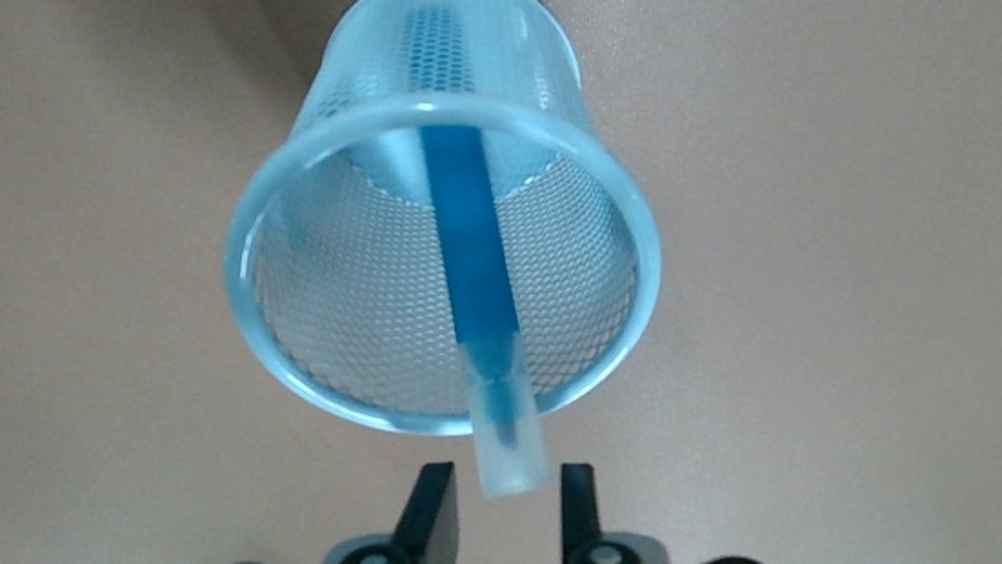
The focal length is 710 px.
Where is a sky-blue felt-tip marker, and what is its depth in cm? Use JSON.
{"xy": [468, 284], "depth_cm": 15.7}
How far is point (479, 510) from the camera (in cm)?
35.1
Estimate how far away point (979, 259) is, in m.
0.29
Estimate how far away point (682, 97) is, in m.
0.23
